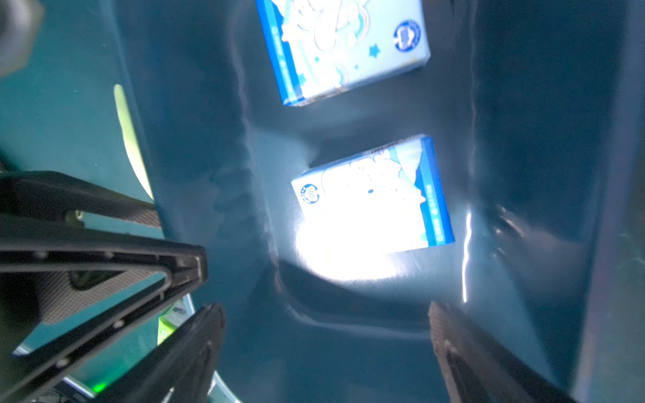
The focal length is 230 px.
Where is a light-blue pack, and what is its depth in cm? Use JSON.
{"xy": [337, 44], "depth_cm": 10.4}
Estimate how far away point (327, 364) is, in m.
0.153
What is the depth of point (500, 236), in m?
0.120
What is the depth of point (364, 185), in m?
0.117
